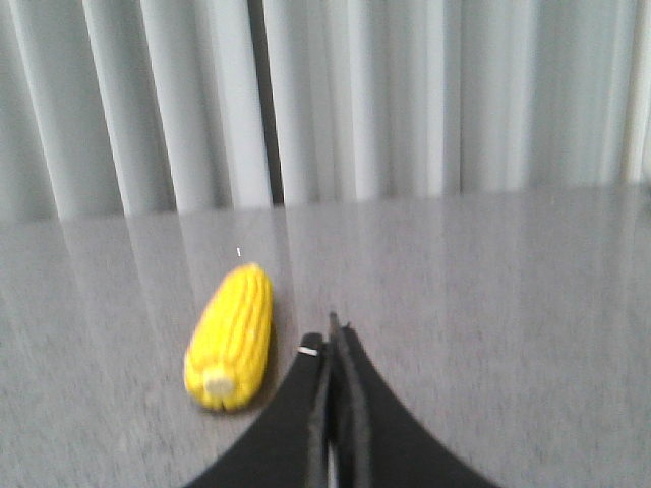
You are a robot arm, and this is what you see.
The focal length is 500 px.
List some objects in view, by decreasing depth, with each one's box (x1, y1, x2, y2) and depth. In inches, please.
white curtain: [0, 0, 651, 223]; 30.2 in
yellow corn cob: [184, 263, 272, 410]; 12.1 in

